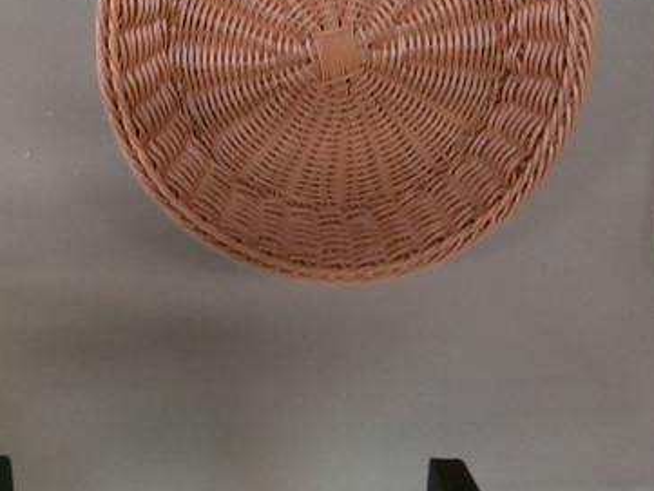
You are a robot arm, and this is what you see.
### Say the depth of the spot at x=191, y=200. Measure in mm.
I'd estimate 458 mm.

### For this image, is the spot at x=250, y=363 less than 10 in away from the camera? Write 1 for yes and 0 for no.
0

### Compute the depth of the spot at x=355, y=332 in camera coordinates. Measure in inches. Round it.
Approximately 22 in.

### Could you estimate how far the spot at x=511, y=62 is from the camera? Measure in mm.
The camera is 454 mm from the spot at x=511, y=62.

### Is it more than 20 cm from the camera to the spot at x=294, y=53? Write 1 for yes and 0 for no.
1

